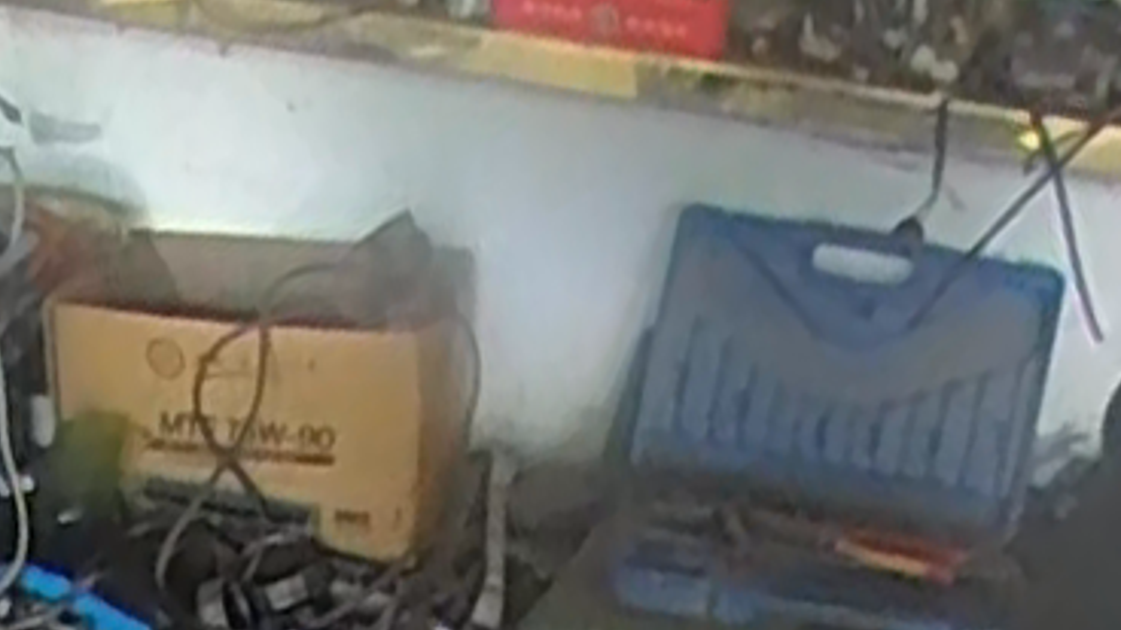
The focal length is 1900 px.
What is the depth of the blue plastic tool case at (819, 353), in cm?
187.9
